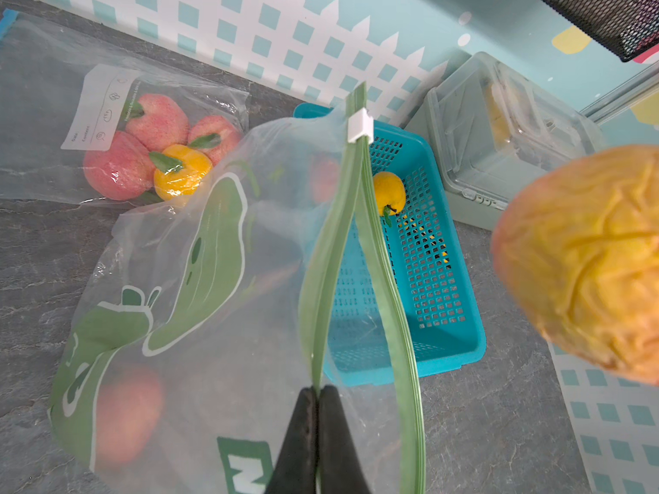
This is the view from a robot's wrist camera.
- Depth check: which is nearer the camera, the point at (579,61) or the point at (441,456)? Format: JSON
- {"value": "point at (441,456)"}
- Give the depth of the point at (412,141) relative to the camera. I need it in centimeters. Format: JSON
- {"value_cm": 50.5}
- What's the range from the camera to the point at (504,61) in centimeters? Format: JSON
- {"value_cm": 58.0}
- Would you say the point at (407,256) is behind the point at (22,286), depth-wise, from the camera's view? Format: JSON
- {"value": true}
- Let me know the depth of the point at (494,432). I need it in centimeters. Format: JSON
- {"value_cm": 50.7}
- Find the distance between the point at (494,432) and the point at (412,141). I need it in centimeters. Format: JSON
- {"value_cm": 48.4}
